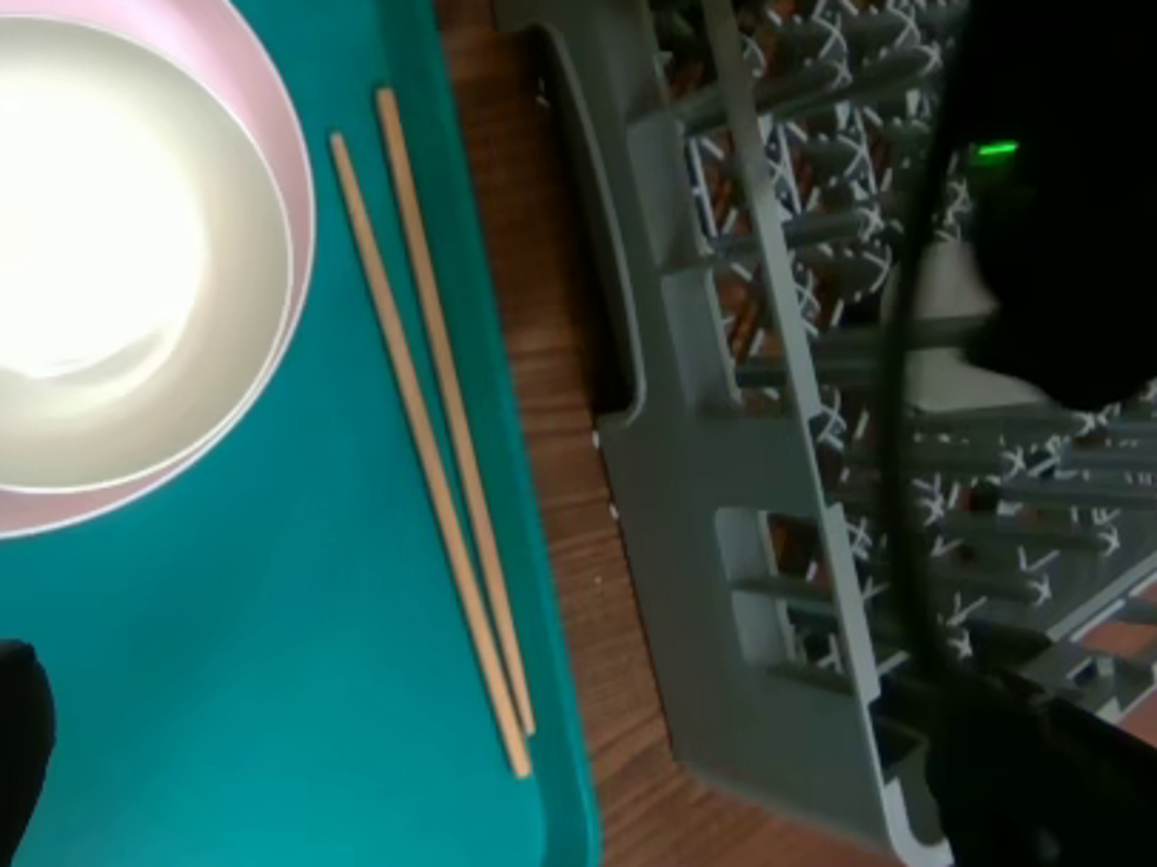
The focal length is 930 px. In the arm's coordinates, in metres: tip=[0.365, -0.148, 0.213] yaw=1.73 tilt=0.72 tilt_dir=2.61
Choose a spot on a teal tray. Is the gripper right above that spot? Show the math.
Teal tray: at (240, 623)
Going straight down, the gripper lands at: (144, 517)
Offset right in the picture ≈ 0.031 m
Offset up in the picture ≈ -0.034 m
Picture right, in the arm's axes = (cos(yaw), sin(yaw)) = (cos(1.73), sin(1.73)) = (-0.159, 0.987)
Picture up, in the arm's axes = (-sin(yaw), cos(yaw)) = (-0.987, -0.159)
Move = offset right * picture right + offset up * picture up = 0.031 * (-0.159, 0.987) + (-0.034) * (-0.987, -0.159) = (0.029, 0.036) m
New position = tip + move = (0.365, -0.148) + (0.029, 0.036) = (0.394, -0.112) m
Length of the move = sqrt(0.029^2 + 0.036^2) = 0.046 m
Lined up (within 0.02 m)? 0.046 >= 0.02, so no
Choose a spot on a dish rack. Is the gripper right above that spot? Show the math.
Dish rack: at (748, 89)
Going straight down, the gripper lands at: (144, 517)
Offset right in the picture ≈ 0.152 m
Offset up in the picture ≈ 0.131 m
Picture right, in the arm's axes = (cos(yaw), sin(yaw)) = (cos(1.73), sin(1.73)) = (-0.159, 0.987)
Picture up, in the arm's axes = (-sin(yaw), cos(yaw)) = (-0.987, -0.159)
Move = offset right * picture right + offset up * picture up = 0.152 * (-0.159, 0.987) + 0.131 * (-0.987, -0.159) = (-0.153, 0.129) m
New position = tip + move = (0.365, -0.148) + (-0.153, 0.129) = (0.212, -0.019) m
Length of the move = sqrt((-0.153)^2 + 0.129^2) = 0.200 m
Lined up (within 0.02 m)? 0.200 >= 0.02, so no
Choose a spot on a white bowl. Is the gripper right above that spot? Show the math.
White bowl: at (29, 258)
Going straight down, the gripper lands at: (144, 517)
Offset right in the picture ≈ -0.034 m
Offset up in the picture ≈ 0.075 m
Picture right, in the arm's axes = (cos(yaw), sin(yaw)) = (cos(1.73), sin(1.73)) = (-0.159, 0.987)
Picture up, in the arm's axes = (-sin(yaw), cos(yaw)) = (-0.987, -0.159)
Move = offset right * picture right + offset up * picture up = -0.034 * (-0.159, 0.987) + 0.075 * (-0.987, -0.159) = (-0.069, -0.045) m
New position = tip + move = (0.365, -0.148) + (-0.069, -0.045) = (0.296, -0.193) m
Length of the move = sqrt((-0.069)^2 + (-0.045)^2) = 0.082 m
Lined up (within 0.02 m)? 0.082 >= 0.02, so no
